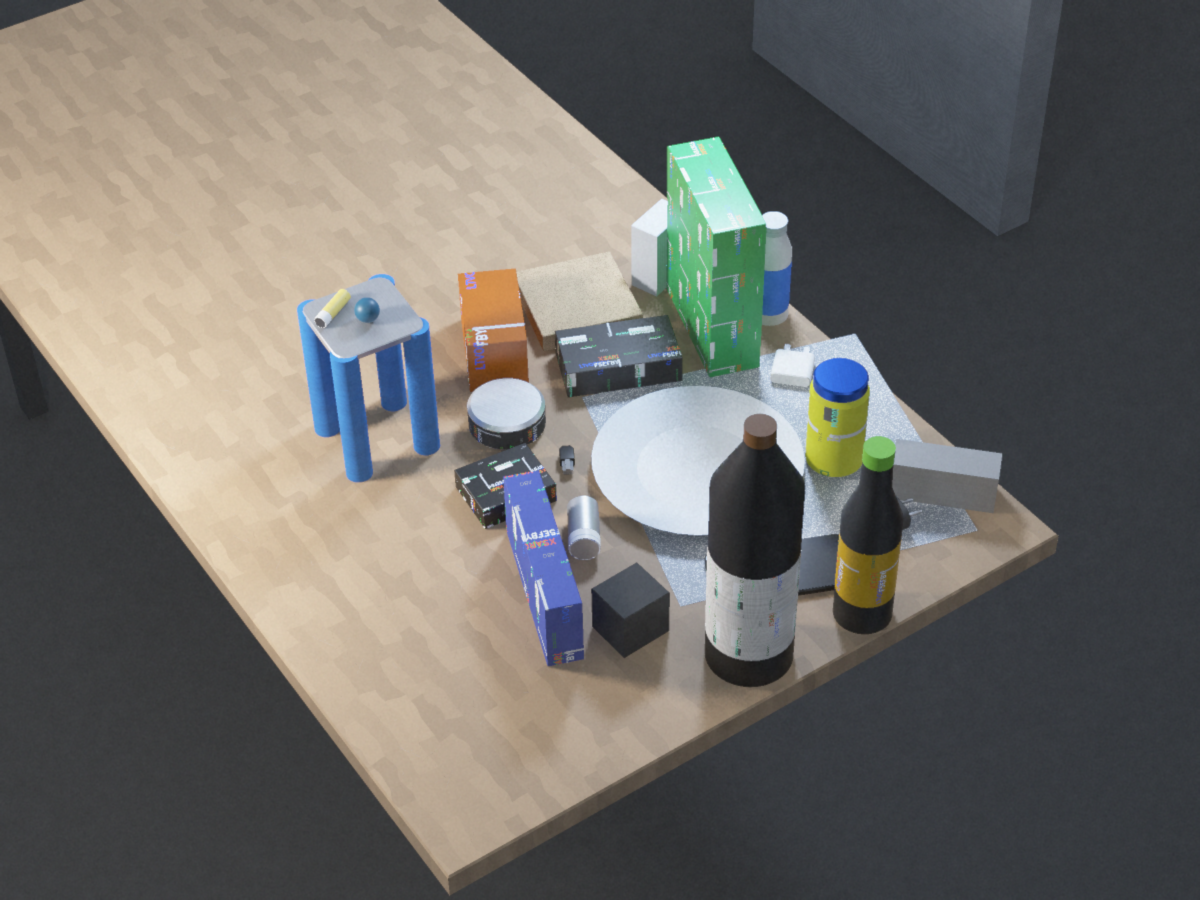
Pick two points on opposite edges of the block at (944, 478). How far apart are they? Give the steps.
Physical size ≈ 6.3 cm
Opposite edges: (940, 505), (949, 446)
Size in the image = √((949 − 940)² + (505 − 446)²) = 60 px
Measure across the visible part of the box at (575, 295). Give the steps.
Physical size ≈ 12.6 cm
Opposite edges: (526, 313), (624, 279)
Size in the image = √((624 − 526)² + (313 − 279)²) = 104 px
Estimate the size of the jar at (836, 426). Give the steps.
Physical size ≈ 13.1 cm
Opposite edges: (833, 476), (842, 358)
Size in the image = √((842 − 833)² + (476 − 358)²) = 118 px
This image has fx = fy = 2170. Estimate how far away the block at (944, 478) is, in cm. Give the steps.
Depth = focal length × physical size ÷ size in the image = 2170 × 6.3 ÷ 60 = 227.8 cm
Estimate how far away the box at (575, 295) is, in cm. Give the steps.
Depth = focal length × physical size ÷ size in the image = 2170 × 12.6 ÷ 104 = 262.9 cm
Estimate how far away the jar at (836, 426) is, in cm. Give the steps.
Depth = focal length × physical size ÷ size in the image = 2170 × 13.1 ÷ 118 = 240.9 cm
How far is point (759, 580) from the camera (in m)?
2.01
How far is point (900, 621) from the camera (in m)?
2.17
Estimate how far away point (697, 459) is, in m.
2.34
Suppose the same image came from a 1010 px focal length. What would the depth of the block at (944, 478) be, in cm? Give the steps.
Depth = focal length × physical size ÷ size in the image = 1010 × 6.3 ÷ 60 = 106.0 cm
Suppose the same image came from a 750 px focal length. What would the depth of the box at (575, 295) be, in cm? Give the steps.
Depth = focal length × physical size ÷ size in the image = 750 × 12.6 ÷ 104 = 90.9 cm
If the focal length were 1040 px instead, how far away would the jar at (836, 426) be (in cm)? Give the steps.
Depth = focal length × physical size ÷ size in the image = 1040 × 13.1 ÷ 118 = 115.5 cm
